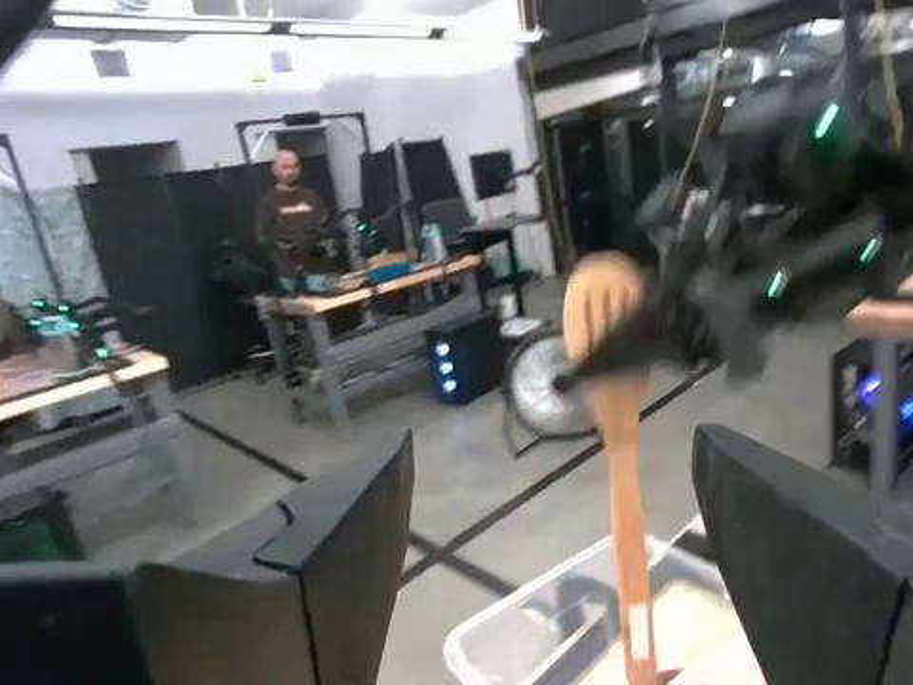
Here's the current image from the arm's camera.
1. does the gripper need to shift left to line up with the light wooden slotted spoon seen at 611,389
No.
2. Is the light wooden slotted spoon seen at 611,389 beyond where the jaws end up after a 0.1 m advance along their pointing direction?
Yes.
